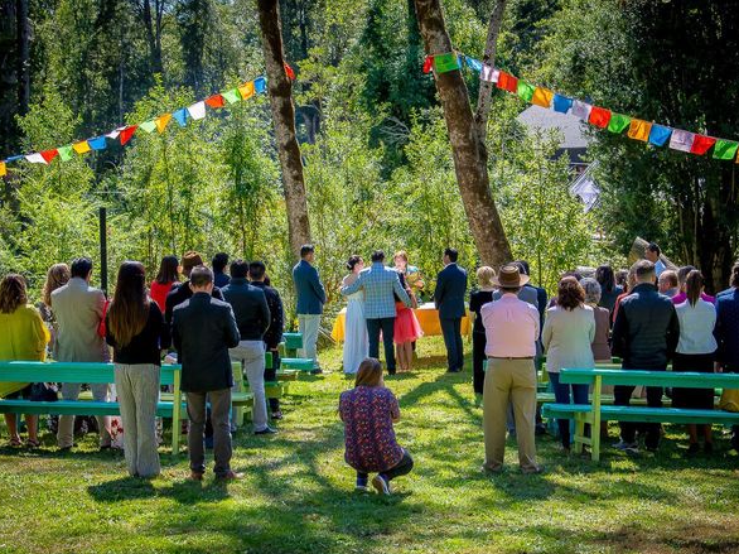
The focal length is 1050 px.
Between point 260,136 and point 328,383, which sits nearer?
point 328,383

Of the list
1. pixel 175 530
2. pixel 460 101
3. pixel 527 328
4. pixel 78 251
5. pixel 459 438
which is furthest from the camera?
pixel 78 251

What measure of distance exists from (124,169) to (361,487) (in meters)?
23.1

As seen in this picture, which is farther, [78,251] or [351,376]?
[78,251]

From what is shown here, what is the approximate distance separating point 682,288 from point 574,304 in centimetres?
168

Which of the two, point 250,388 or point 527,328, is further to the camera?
point 250,388

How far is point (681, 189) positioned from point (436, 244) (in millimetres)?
5713

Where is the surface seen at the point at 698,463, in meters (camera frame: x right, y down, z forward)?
(3.02, 1.71, 9.63)

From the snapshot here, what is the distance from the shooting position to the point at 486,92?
65.2 feet

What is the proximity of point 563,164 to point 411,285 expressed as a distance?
5.34 meters

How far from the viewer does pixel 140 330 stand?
8711 mm

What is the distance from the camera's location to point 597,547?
6.81m

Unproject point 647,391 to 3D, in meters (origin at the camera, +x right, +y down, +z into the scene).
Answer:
(2.75, 1.13, 10.37)

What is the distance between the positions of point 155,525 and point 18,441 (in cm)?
385

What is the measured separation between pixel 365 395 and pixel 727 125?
643 inches

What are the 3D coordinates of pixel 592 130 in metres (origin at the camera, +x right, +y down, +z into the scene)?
(5.47, -3.60, 25.85)

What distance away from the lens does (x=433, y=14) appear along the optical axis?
1483cm

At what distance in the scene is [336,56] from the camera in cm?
6218

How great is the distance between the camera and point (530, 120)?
59.9 meters

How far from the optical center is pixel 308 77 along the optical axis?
51.5 meters

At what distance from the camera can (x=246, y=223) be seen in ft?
74.2

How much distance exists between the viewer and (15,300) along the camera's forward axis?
1039cm

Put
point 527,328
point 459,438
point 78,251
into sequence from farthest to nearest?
1. point 78,251
2. point 459,438
3. point 527,328
